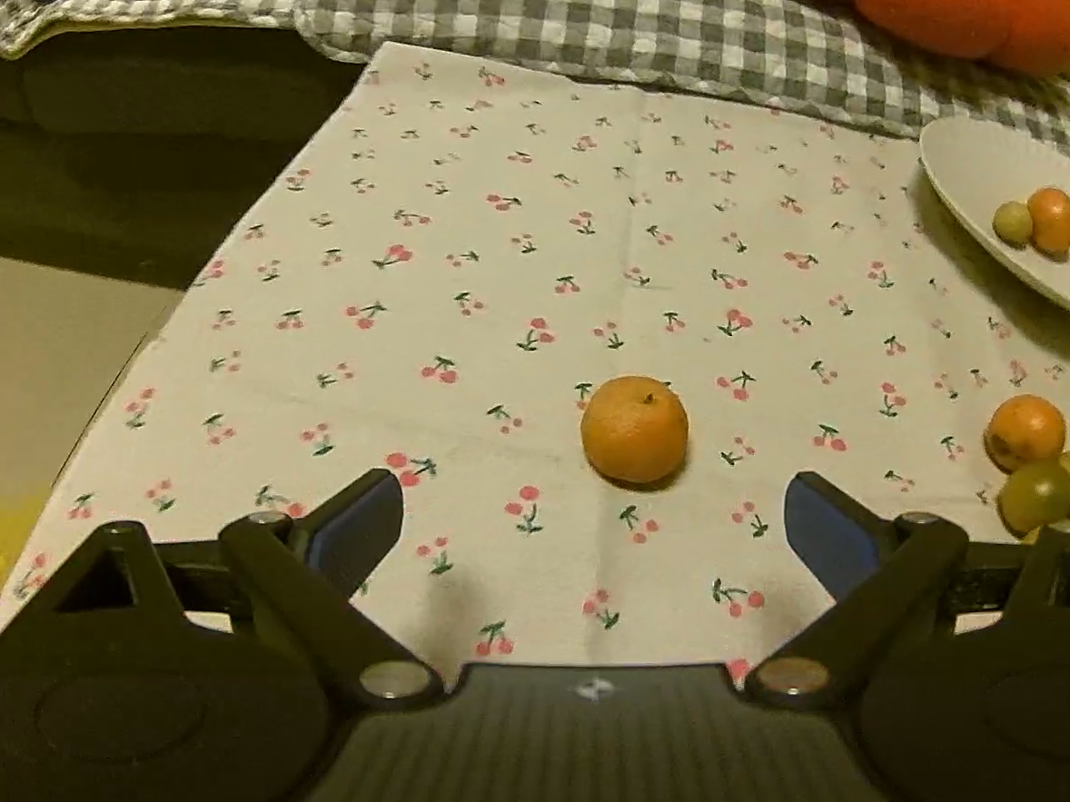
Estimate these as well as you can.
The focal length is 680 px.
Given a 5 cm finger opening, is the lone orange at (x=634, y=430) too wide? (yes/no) no
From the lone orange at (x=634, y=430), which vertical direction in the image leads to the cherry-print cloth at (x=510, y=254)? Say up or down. up
